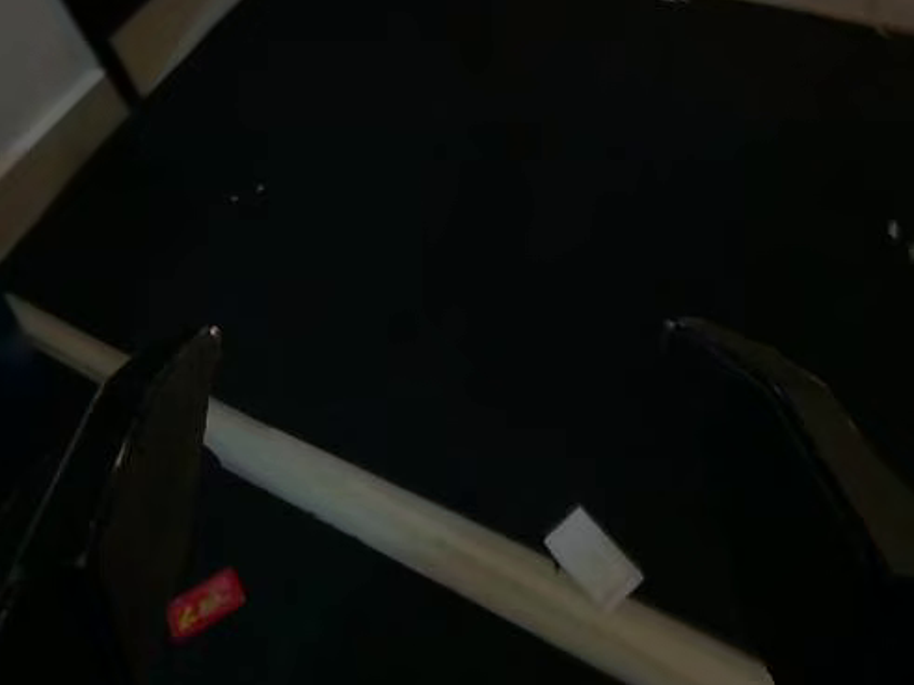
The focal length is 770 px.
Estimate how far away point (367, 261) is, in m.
0.99
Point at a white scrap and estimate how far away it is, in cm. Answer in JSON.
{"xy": [594, 551], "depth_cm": 74.7}
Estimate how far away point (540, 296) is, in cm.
92.4
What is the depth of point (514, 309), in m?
0.92
